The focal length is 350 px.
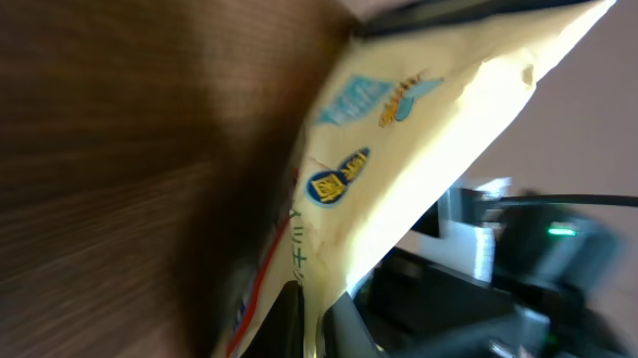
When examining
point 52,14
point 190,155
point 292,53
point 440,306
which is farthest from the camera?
point 440,306

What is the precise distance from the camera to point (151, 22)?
79 millimetres

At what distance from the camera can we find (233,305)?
0.182 metres

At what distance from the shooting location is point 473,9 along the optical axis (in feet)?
0.396

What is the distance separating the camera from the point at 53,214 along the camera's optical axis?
0.076 m

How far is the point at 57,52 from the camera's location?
64 mm

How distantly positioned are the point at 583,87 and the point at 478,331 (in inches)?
27.18

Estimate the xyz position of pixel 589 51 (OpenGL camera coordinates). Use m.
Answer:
(0.503, 0.237, -0.649)

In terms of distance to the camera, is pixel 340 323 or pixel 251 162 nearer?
pixel 340 323

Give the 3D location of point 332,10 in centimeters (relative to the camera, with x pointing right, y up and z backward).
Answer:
(0.6, 7.4, -15.2)

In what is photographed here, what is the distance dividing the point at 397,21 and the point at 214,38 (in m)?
0.090

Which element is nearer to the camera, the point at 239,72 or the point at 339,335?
the point at 339,335

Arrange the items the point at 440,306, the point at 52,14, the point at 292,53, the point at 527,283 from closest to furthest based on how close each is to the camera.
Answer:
the point at 52,14 → the point at 292,53 → the point at 440,306 → the point at 527,283

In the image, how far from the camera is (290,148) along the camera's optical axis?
0.555 ft

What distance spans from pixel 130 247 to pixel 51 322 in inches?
0.97

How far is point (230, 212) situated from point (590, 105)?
774mm

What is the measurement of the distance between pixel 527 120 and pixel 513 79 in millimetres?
727

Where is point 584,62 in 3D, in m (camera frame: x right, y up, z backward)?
(0.497, 0.219, -0.655)

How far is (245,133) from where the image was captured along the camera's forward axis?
0.428ft

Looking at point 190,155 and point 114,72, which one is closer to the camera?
point 114,72

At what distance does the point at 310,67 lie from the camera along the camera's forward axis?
15.6 cm

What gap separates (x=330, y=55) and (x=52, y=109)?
0.126 metres

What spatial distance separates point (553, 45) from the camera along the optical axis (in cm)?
8.9
